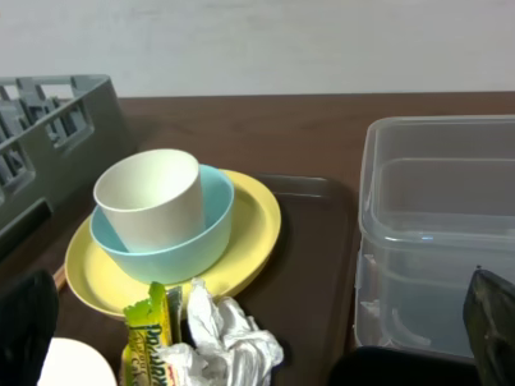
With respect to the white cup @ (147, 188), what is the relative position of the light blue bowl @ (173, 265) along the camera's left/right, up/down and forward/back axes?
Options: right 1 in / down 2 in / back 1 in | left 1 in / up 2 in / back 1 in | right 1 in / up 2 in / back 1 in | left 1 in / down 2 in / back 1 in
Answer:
right 1 in / down 2 in / back 1 in
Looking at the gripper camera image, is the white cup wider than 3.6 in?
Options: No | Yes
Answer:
No
